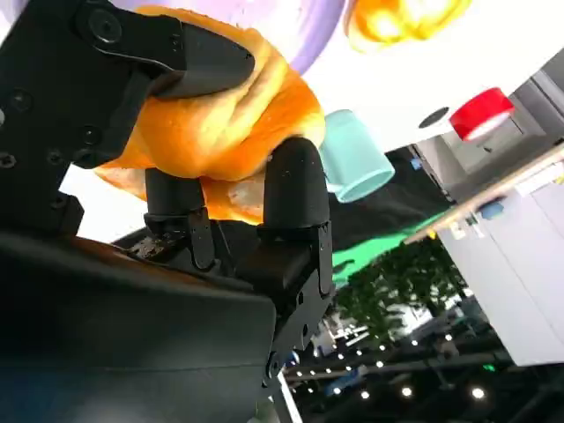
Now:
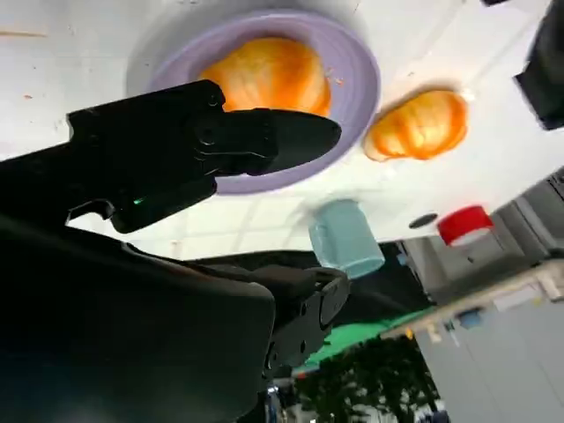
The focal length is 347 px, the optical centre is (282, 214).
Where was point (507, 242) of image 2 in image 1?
[526, 124]
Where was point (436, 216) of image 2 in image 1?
[448, 109]
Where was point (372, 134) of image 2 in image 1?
[355, 17]
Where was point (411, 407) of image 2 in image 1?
[441, 298]
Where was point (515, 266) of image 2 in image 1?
[536, 147]
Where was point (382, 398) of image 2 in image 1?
[414, 296]
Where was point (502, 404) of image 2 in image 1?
[530, 283]
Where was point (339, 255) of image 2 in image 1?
[344, 174]
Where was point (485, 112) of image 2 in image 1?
out of view
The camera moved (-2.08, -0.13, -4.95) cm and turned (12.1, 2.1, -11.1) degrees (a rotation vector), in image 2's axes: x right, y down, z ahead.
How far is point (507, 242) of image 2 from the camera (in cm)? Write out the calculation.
In image 1: (526, 124)
Lens distortion: small
Corrected for the turn = (526, 124) rotated by (-12.1, -2.1, 11.1) degrees = (509, 245)
Shift in y = 245 - 242 = 3 px, too small to triangulate
Depth: about 184.7 cm
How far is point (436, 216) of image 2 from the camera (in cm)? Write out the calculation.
In image 1: (448, 109)
Lens distortion: small
Corrected for the turn = (448, 109) rotated by (-12.1, -2.1, 11.1) degrees = (437, 217)
Shift in x = 437 - 436 = 1 px, too small to triangulate
Depth: about 66.6 cm
